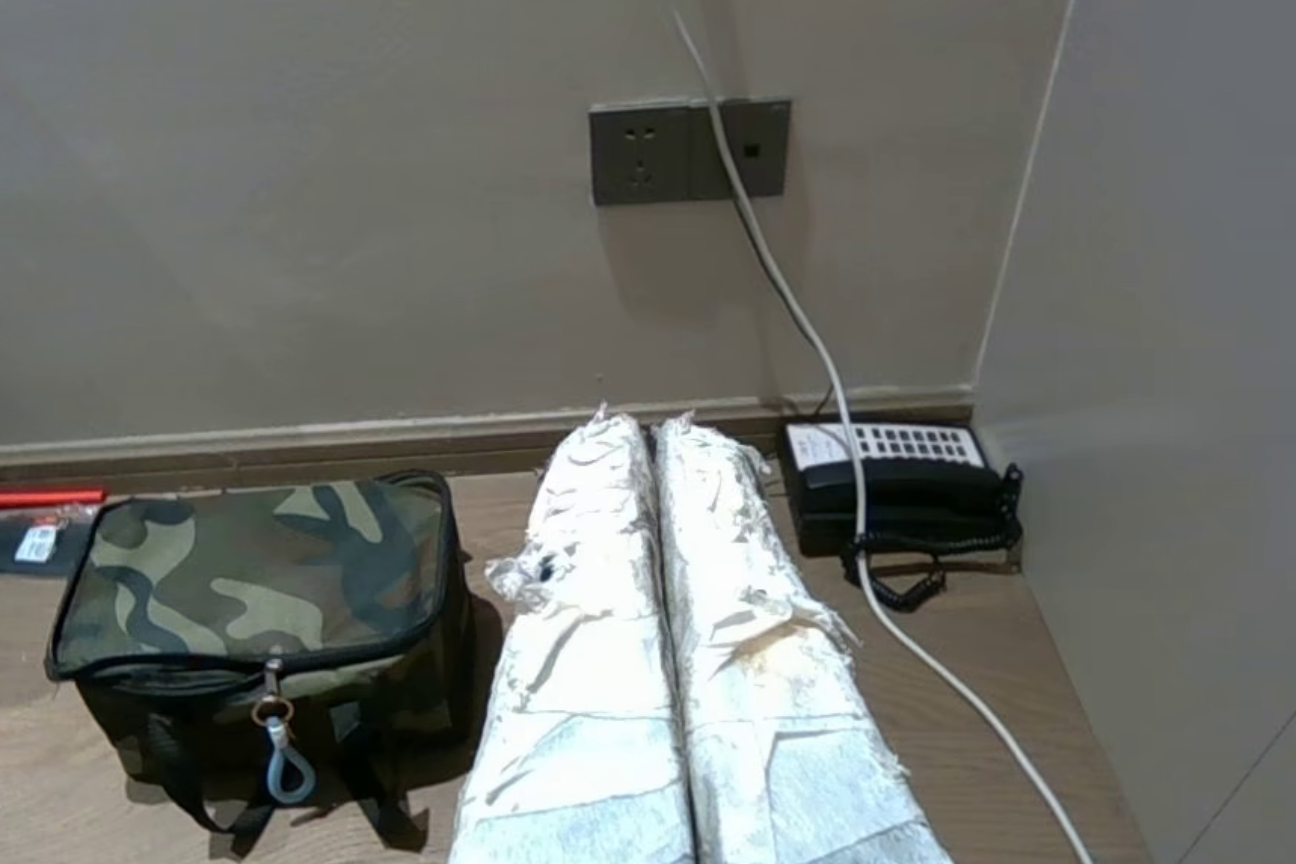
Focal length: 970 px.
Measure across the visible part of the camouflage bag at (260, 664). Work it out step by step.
True size: about 29.2 cm
Endpoints: (260, 490), (260, 830)
Apparent size = 830 - 490 = 340 px
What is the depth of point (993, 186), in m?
0.900
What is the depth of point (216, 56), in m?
0.807
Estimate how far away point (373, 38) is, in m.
0.799
